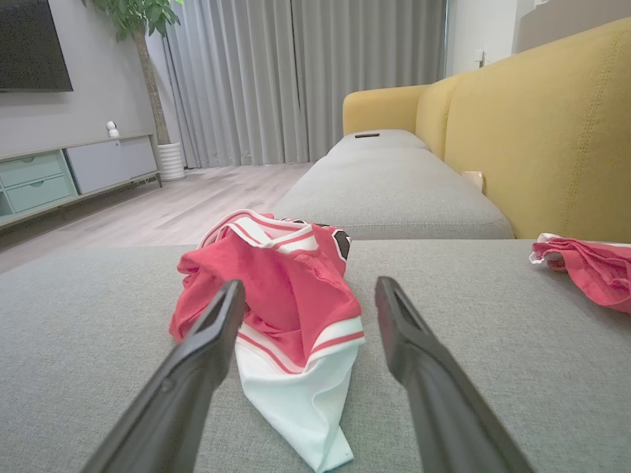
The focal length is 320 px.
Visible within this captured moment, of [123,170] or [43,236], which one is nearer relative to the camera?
[43,236]

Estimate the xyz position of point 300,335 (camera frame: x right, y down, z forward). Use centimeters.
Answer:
(-1.1, 7.1, 22.8)

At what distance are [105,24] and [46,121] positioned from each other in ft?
3.877

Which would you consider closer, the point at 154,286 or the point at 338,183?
the point at 154,286

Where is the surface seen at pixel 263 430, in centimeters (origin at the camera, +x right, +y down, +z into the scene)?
(-3.4, 12.7, 19.9)

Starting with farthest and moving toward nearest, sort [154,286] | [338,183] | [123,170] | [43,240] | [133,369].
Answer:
[123,170] → [43,240] → [338,183] → [154,286] → [133,369]

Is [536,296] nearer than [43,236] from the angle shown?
Yes

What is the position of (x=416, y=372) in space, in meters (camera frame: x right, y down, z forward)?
(0.024, 0.032, 0.074)

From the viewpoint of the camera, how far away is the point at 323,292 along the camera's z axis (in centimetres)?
20.3

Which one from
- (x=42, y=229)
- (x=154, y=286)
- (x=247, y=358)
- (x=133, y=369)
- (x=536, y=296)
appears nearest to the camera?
(x=247, y=358)

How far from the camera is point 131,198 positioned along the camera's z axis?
277.1 cm

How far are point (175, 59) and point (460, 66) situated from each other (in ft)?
10.035

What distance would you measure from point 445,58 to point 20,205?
12.050 ft

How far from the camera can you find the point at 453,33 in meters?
2.914

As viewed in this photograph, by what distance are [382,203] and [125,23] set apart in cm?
345.1

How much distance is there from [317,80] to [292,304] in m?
3.828

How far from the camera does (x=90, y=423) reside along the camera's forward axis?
212 millimetres

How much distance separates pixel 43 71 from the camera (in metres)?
2.237

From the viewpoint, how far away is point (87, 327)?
0.313 m

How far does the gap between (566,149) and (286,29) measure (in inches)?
143.79

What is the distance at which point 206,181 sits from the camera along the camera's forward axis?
10.595 ft

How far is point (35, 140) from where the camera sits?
2.249 m

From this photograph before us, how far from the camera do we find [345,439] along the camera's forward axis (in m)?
0.191
